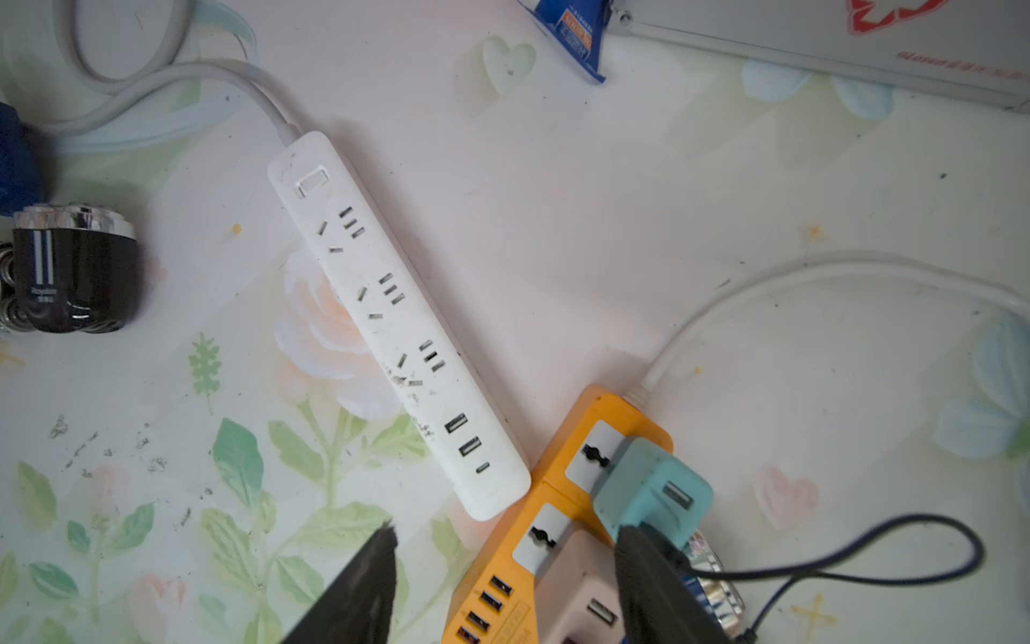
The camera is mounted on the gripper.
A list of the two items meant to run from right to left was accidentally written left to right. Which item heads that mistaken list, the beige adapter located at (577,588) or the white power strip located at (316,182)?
the white power strip
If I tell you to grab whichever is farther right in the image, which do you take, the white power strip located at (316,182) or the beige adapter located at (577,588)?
the beige adapter
